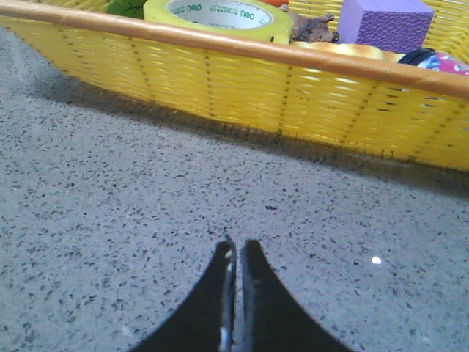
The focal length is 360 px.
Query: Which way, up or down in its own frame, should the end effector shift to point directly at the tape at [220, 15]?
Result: up
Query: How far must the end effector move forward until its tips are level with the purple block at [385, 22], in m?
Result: roughly 0.226 m
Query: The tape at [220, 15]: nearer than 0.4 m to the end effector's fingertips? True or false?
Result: true
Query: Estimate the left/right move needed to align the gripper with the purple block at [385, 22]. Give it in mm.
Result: 127 mm to the right
